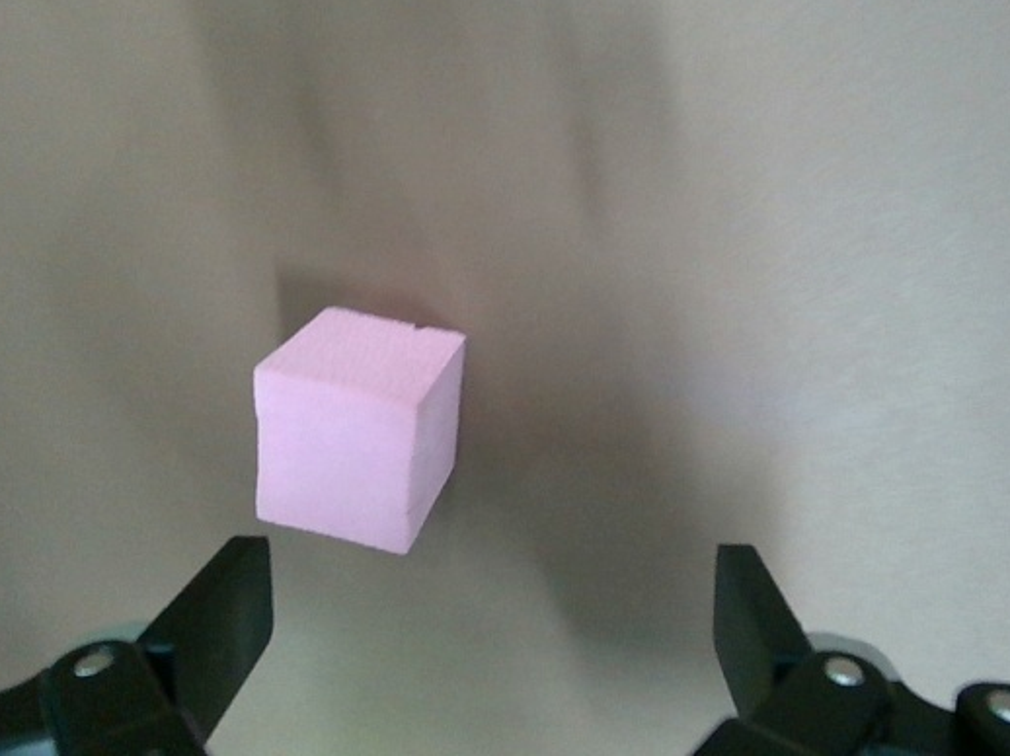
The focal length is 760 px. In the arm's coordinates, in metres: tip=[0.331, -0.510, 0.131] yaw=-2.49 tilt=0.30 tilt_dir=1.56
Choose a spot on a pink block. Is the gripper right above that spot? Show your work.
Pink block: pixel (355, 400)
Going straight down, the gripper lands at: (580, 344)
Offset right in the picture ≈ -0.064 m
Offset up in the picture ≈ 0.004 m
Picture right, in the arm's axes = (cos(yaw), sin(yaw)) = (cos(-2.49), sin(-2.49)) = (-0.795, -0.606)
Picture up, in the arm's axes = (-sin(yaw), cos(yaw)) = (0.606, -0.795)
Move = offset right · picture right + offset up · picture up = -0.064 · (-0.795, -0.606) + 0.004 · (0.606, -0.795) = (0.053, 0.036) m
New position = tip + move = (0.331, -0.510) + (0.053, 0.036) = (0.384, -0.474) m
Length of the move = √(0.053² + 0.036²) = 0.064 m
Lined up (within 0.02 m)? 0.064 ≥ 0.02, so no
